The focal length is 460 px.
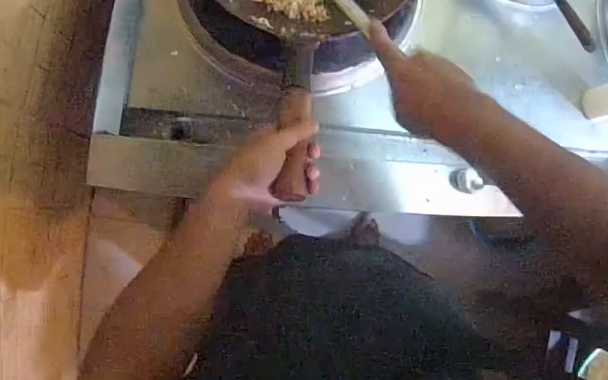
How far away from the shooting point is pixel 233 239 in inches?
19.09

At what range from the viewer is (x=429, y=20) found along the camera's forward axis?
72.8 cm

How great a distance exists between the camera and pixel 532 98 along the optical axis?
0.710m

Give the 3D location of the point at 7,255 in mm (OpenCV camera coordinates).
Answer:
(-567, 147, 753)

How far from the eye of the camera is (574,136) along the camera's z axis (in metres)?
0.750

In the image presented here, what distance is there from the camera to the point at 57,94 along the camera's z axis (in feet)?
2.975

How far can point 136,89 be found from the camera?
25.33 inches

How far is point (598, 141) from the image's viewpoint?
74.8 cm

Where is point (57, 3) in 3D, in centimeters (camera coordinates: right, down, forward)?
(-52.2, -37.6, 80.9)

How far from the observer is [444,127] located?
15.02 inches

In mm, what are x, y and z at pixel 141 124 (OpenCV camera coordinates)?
(-241, -93, 650)

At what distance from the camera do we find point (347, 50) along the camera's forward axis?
0.628 meters
